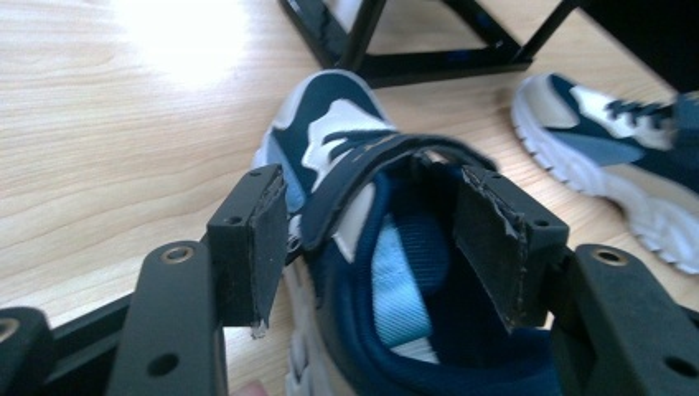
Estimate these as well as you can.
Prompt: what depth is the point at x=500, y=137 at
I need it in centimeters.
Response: about 32.2 cm

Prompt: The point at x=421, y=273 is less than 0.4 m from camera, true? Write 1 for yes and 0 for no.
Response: 1

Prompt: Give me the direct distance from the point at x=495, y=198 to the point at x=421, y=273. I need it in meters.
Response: about 0.068 m

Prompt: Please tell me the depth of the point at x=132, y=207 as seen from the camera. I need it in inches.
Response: about 7.2 in

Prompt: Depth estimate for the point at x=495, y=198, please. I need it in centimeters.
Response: about 8.8 cm

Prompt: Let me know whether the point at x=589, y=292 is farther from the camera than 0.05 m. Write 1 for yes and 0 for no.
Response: 1

